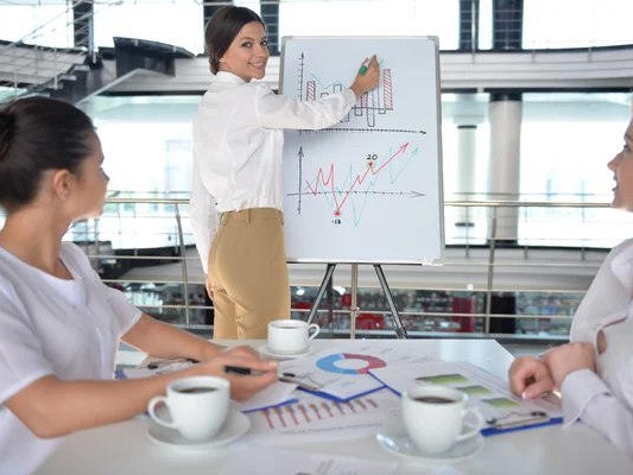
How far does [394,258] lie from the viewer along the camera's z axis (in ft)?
5.64

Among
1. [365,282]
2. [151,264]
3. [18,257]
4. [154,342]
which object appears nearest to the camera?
[18,257]

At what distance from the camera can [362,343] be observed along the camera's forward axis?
3.22ft

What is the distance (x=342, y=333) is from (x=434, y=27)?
3.13 metres

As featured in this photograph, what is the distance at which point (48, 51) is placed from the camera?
505 centimetres

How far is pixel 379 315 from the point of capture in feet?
16.8

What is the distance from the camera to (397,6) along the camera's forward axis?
4.95 m

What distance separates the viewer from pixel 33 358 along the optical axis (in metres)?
0.65

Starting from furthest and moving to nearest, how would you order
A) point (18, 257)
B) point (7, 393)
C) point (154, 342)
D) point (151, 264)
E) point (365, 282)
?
point (151, 264)
point (365, 282)
point (154, 342)
point (18, 257)
point (7, 393)

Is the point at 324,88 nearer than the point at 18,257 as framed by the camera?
No

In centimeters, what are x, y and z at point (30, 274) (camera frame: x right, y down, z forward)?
(-34, 4, 75)

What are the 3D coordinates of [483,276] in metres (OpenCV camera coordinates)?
(1.47, 0.34, 5.48)

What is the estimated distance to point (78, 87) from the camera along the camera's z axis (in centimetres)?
503

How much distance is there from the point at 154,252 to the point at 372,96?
4865 millimetres

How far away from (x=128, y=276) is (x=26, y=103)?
18.1 ft

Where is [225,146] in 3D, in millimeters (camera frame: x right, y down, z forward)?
(-219, -218, 1508)

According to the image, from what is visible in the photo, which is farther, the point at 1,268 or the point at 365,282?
the point at 365,282

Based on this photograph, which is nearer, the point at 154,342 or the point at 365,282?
the point at 154,342

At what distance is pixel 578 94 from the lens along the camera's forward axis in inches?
222

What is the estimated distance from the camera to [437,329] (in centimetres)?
506

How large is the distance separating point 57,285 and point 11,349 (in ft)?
0.48

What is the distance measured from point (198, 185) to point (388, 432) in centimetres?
112

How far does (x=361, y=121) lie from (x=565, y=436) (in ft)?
3.98
